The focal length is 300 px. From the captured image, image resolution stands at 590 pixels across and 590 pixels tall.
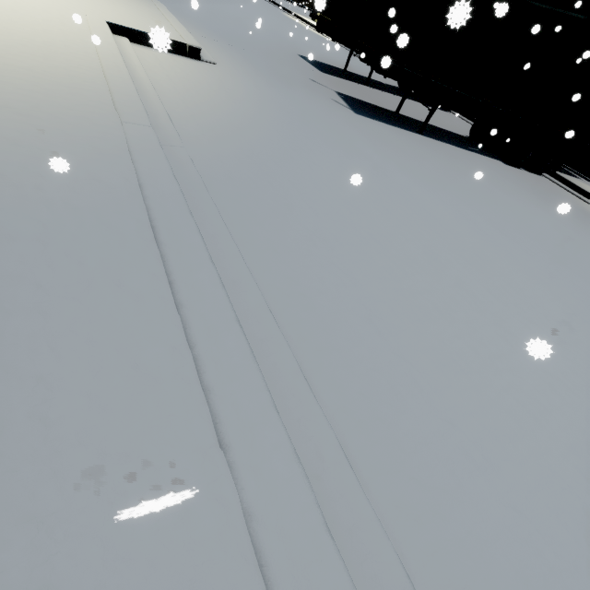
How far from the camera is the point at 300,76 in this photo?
10102 millimetres

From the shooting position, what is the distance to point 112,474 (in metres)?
1.33

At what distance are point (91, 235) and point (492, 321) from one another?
4.29 meters

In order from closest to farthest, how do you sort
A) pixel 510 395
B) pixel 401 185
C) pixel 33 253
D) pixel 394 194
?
pixel 33 253
pixel 510 395
pixel 394 194
pixel 401 185

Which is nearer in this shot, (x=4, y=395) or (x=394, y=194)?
(x=4, y=395)

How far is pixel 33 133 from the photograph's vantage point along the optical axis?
282 cm

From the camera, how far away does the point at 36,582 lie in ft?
3.47

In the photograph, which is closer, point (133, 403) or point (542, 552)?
point (133, 403)

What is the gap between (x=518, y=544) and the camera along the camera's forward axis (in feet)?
6.41

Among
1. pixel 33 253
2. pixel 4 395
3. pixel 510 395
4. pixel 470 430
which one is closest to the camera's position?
pixel 4 395

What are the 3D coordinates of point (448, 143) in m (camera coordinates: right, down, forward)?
(5.43, -5.37, 10.44)

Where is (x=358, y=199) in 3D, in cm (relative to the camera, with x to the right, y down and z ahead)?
(103, -155, 480)

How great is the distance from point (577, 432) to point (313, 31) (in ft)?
101

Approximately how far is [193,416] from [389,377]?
1659 millimetres

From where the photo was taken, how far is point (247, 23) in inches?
580

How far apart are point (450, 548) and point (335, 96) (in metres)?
11.3

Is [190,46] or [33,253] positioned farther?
[190,46]

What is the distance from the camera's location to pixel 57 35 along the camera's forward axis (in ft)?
15.6

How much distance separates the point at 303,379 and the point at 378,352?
879 mm

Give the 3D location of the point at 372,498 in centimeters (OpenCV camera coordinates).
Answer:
(49, 128, 186)

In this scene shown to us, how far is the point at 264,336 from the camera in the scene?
2.32 metres

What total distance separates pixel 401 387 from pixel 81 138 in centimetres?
391

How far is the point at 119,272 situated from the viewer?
2066mm
